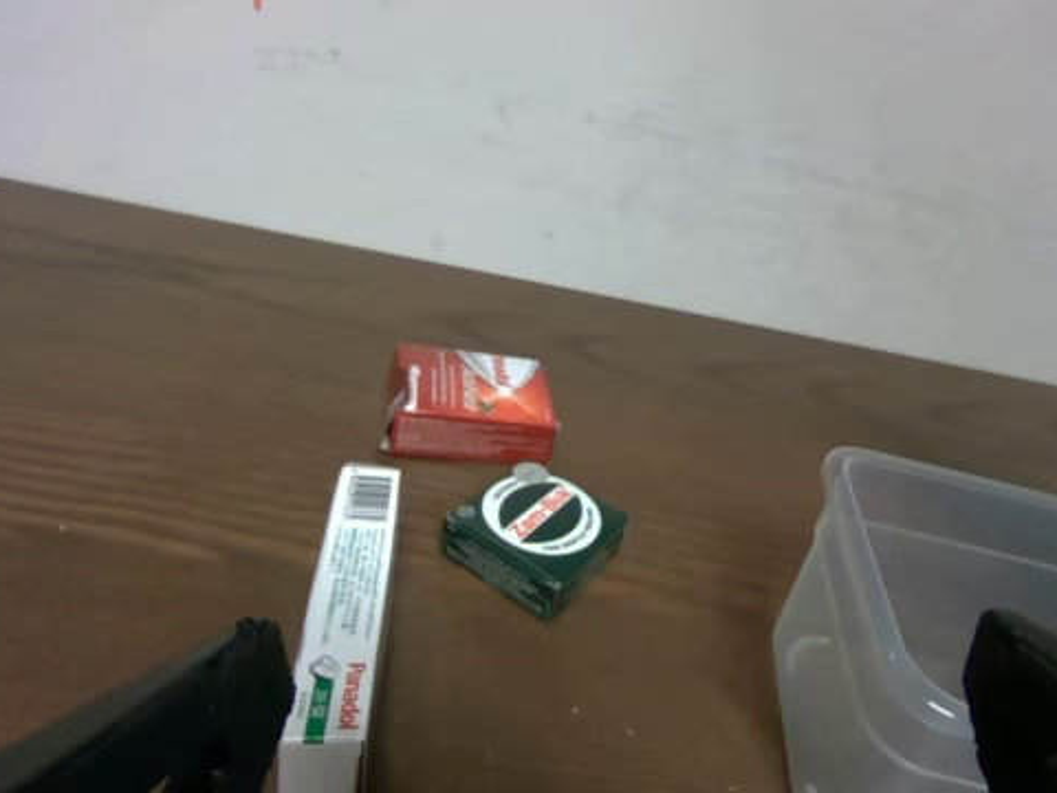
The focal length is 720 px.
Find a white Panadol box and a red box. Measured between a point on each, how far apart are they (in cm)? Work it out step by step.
White Panadol box: at (344, 626), depth: about 22.6 cm
Red box: at (470, 399), depth: about 38.5 cm
Offset in the image plane: about 7.3 cm
Depth offset = 38.5 - 22.6 = 15.9 cm
Total distance = sqrt(offset in the image plane^2 + depth offset^2) = sqrt(7.3^2 + 15.9^2) = 17.5 cm
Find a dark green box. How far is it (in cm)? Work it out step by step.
Position in the image: (534, 536)
Opposite edges: (478, 497), (594, 573)
Apparent size = sqrt((594 - 478)^2 + (573 - 497)^2) = 139 px
Actual size: about 6.4 cm
Depth = focal length * actual size / apparent size = 720 * 6.4 / 139 = 33.2 cm
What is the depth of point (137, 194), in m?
0.553
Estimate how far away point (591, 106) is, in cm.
54.0
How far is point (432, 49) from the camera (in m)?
0.513
